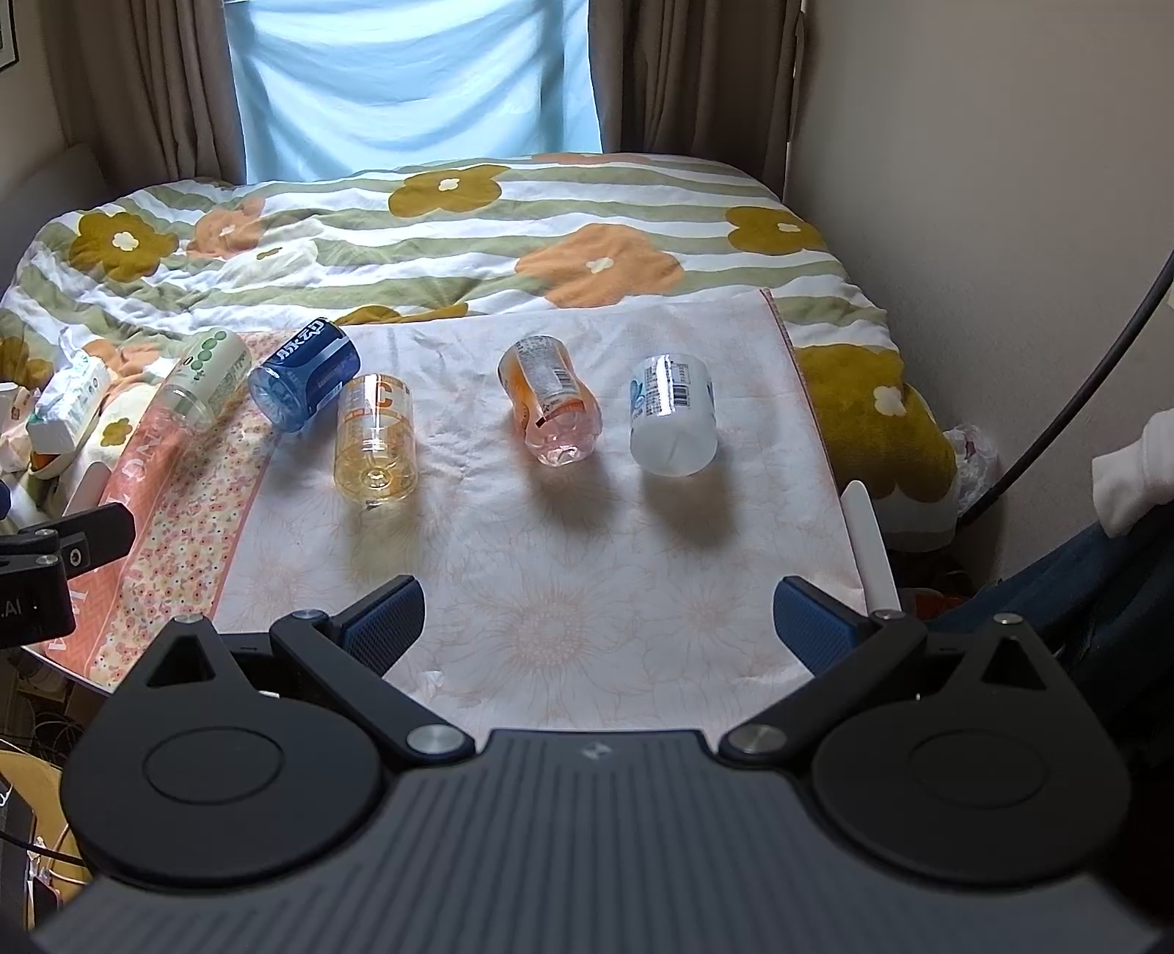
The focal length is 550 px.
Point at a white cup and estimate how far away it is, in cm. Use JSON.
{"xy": [674, 425], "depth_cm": 35.6}
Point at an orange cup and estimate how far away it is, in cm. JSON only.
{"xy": [551, 400], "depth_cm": 36.0}
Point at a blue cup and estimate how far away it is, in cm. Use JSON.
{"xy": [304, 374], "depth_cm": 38.9}
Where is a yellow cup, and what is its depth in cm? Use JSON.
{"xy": [376, 448], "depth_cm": 33.8}
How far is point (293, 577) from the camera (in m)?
0.33
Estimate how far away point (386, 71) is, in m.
1.22
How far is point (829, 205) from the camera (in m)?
1.14
